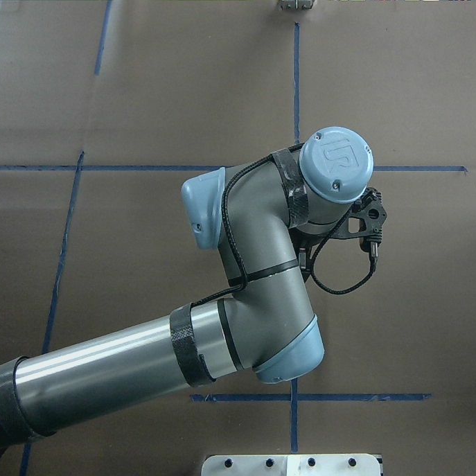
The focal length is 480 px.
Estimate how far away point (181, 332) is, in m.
0.463
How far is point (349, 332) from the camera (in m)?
0.794
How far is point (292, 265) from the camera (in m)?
0.485
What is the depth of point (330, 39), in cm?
100.5
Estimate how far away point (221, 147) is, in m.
0.909
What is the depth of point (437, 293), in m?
0.821
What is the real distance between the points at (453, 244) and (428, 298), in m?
0.111
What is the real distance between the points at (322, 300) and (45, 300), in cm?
46.2
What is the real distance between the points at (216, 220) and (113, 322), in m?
0.432
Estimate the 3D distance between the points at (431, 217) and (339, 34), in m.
0.442
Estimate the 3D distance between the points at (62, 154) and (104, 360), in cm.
58.2
